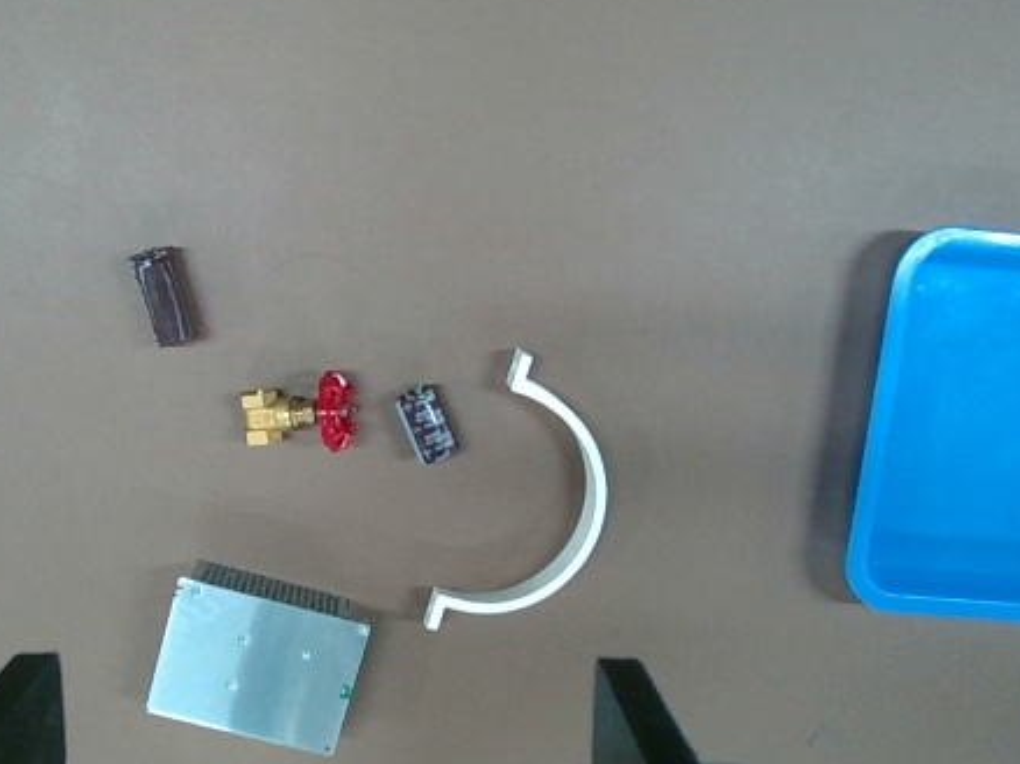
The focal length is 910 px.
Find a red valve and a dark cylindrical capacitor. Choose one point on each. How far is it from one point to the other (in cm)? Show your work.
Red valve: pixel (334, 397), depth ≈ 57.2 cm
Dark cylindrical capacitor: pixel (157, 269), depth ≈ 57.4 cm
Gap in the image plane ≈ 13.9 cm
Depth gap = 57.4 − 57.2 = 0.2 cm
Distance = √(gap in the image plane² + depth gap²) = √(13.9² + 0.2²) = 13.9 cm
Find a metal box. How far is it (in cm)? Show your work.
Location: (261, 653)
Edge pixels: (166, 634), (354, 682)
Apparent span = √((354 − 166)² + (682 − 634)²) = 194 px
Actual span ≈ 12.8 cm
Distance from the camera = focal length × actual span / apparent span = 910 × 12.8 / 194 = 60.0 cm
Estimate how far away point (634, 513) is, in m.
0.631
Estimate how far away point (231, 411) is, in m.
0.611
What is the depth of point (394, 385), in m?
0.613
